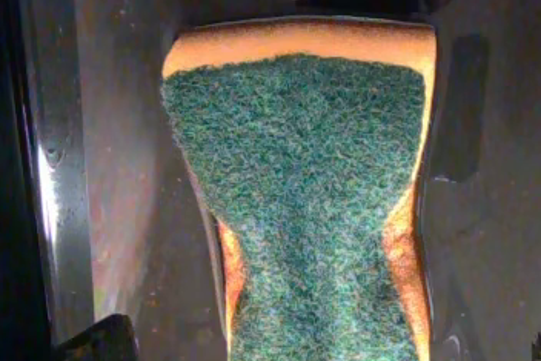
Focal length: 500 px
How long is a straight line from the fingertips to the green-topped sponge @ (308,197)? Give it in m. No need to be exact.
Around 0.03 meters to the green-topped sponge @ (308,197).
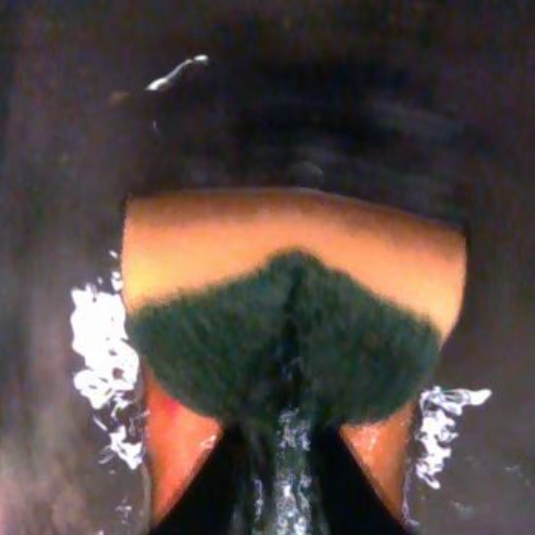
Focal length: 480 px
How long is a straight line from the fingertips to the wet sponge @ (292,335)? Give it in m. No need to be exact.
Around 0.03 meters to the wet sponge @ (292,335).
